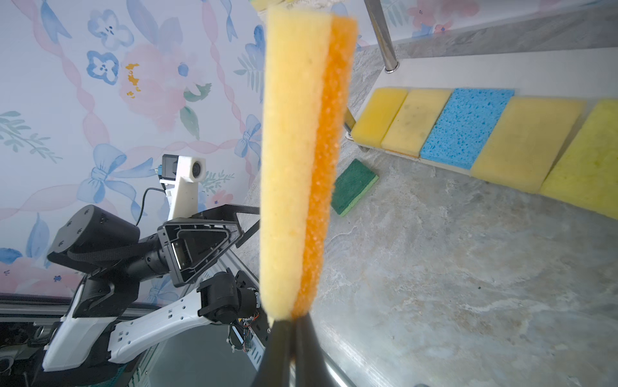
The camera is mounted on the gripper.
Q: What gripper opening do I need for the blue sponge? (in centimetres) No need to be exact.
A: ~8 centimeters
Q: real length of the blue sponge? (in centimetres) No need to be exact.
A: ~13 centimeters
Q: What's the depth of the orange underside in this frame? (in centimetres) No need to be exact.
A: ~5 centimeters
Q: Depth to the green scourer, please. (in centimetres) No need to be exact.
A: ~49 centimeters
